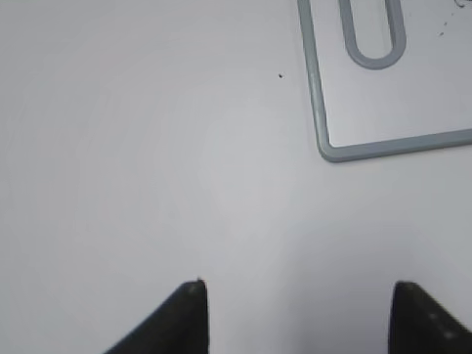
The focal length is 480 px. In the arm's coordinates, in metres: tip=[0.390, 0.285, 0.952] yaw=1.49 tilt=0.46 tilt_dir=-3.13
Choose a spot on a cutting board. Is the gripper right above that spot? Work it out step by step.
Cutting board: at (365, 148)
Going straight down, the gripper lands at: (306, 270)
Error right in the picture ≈ 0.039 m
Error up in the picture ≈ 0.081 m
Picture right, in the arm's axes = (cos(yaw), sin(yaw)) = (cos(1.49), sin(1.49)) = (0.081, 0.997)
Picture up, in the arm's axes = (-sin(yaw), cos(yaw)) = (-0.997, 0.081)
Move = error right * picture right + error up * picture up = 0.039 * (0.081, 0.997) + 0.081 * (-0.997, 0.081) = (-0.078, 0.045) m
New position = tip + move = (0.390, 0.285) + (-0.078, 0.045) = (0.312, 0.330) m
Length of the move = sqrt((-0.078)^2 + 0.045^2) = 0.090 m
Lined up (within 0.02 m)? 0.090 >= 0.02, so no
